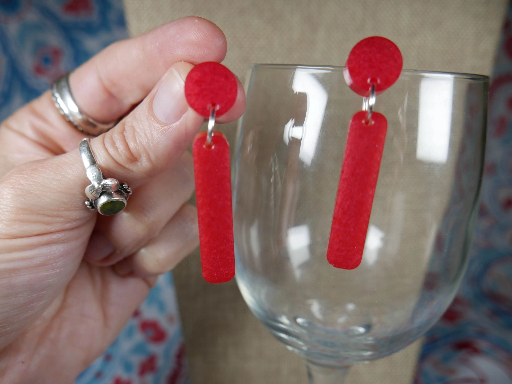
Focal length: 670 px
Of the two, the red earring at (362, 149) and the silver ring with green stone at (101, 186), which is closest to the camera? The red earring
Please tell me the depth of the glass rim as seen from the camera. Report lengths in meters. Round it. About 0.18 m
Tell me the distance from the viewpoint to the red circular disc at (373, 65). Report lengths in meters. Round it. About 0.16 m
